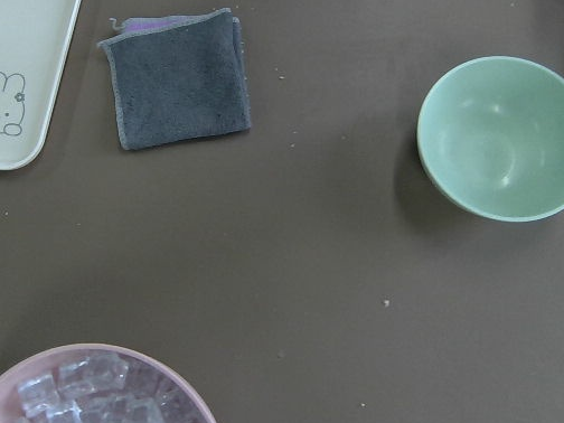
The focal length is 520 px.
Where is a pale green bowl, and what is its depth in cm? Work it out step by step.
Pixel: (508, 142)
Edge pixels: (507, 57), (507, 221)
Size in pixels = 221 - 57 = 164 px
True size ~ 13.2 cm
Distance from the camera = focal length * true size / size in pixels = 520 * 13.2 / 164 = 41.9 cm
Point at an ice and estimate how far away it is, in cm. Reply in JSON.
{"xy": [38, 392], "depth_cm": 37.4}
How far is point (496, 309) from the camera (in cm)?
42.4
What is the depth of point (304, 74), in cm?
49.0
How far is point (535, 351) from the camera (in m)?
0.41
